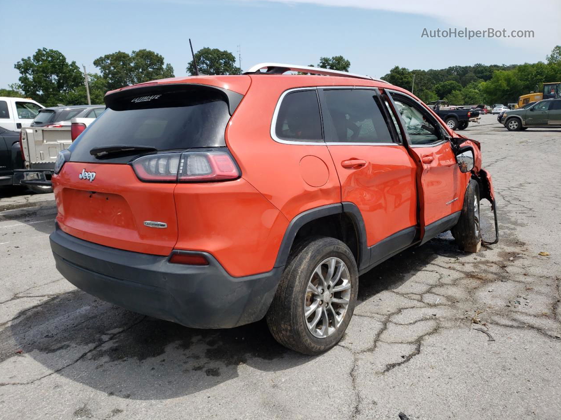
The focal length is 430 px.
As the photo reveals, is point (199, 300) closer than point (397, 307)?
Yes

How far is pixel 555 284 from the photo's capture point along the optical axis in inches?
153

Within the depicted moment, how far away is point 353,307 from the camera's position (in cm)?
295

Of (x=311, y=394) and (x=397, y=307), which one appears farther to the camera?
(x=397, y=307)

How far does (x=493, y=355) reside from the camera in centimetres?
273

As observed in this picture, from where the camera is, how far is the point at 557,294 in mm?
3655

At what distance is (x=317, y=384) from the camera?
2458 mm

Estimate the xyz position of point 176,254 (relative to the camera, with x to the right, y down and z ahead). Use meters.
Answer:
(-0.52, 0.22, 2.15)

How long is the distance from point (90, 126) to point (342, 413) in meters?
2.43

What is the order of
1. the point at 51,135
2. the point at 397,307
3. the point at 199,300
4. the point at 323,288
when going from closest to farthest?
the point at 199,300 < the point at 323,288 < the point at 397,307 < the point at 51,135

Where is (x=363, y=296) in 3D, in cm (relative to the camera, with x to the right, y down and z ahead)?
(71, 74, 366)

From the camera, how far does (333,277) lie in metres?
2.79

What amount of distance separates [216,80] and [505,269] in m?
3.46

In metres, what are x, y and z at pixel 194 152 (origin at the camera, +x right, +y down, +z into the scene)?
(-0.44, -0.29, 2.19)

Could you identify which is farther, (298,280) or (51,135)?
(51,135)

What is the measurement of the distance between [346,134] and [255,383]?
1.73 m

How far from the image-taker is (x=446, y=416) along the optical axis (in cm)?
218

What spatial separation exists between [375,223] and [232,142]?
1.34 meters

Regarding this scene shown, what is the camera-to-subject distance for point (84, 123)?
677cm

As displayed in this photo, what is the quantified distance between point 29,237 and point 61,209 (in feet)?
11.0

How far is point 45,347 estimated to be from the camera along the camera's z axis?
2.89 metres

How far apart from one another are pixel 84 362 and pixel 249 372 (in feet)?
3.43

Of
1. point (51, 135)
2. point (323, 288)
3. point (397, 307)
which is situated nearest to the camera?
point (323, 288)
